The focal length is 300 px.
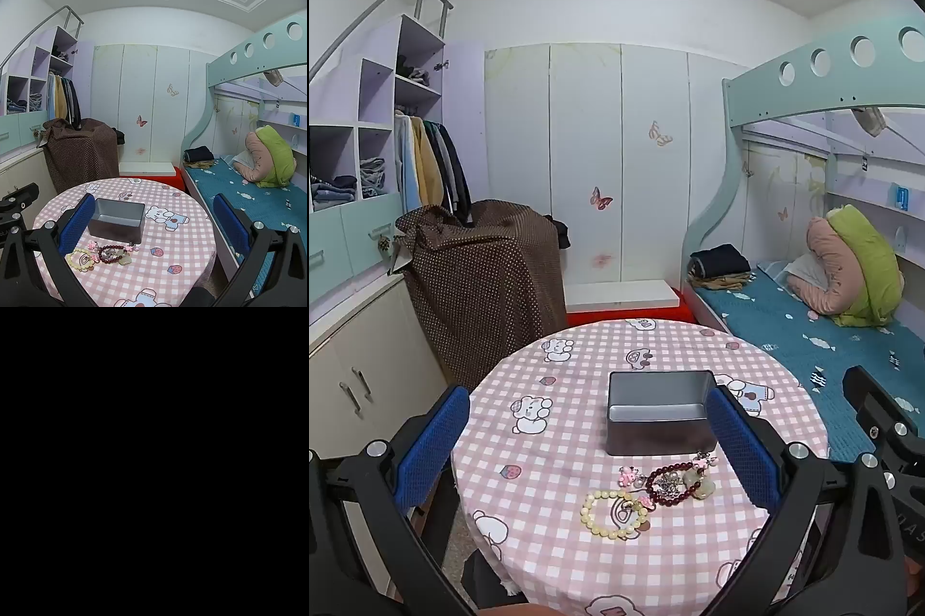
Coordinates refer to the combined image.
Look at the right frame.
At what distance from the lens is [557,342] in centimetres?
58.6

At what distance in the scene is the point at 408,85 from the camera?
78.1 centimetres

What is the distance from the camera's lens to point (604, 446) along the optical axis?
35.8 centimetres

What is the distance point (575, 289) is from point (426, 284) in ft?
2.930

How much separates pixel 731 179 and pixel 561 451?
170.5cm

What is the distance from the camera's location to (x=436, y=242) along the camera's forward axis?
86.9 centimetres

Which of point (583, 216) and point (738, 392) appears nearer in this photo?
point (738, 392)

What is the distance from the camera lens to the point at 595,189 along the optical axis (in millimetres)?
1527

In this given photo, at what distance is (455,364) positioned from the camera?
1045 mm

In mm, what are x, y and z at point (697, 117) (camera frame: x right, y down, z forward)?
(487, -1079, 1394)

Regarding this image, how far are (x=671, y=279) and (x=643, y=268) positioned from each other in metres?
0.193

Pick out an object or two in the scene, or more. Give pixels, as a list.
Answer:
- tin (658, 413)
- round table (569, 563)

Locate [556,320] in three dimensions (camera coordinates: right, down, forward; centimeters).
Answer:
(-25.6, 5.3, 123.7)

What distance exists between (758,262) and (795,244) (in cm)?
34.3

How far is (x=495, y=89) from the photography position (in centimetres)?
119.0

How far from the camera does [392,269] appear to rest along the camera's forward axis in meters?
0.820

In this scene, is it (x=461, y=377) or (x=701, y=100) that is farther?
(x=701, y=100)

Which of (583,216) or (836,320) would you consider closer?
(836,320)
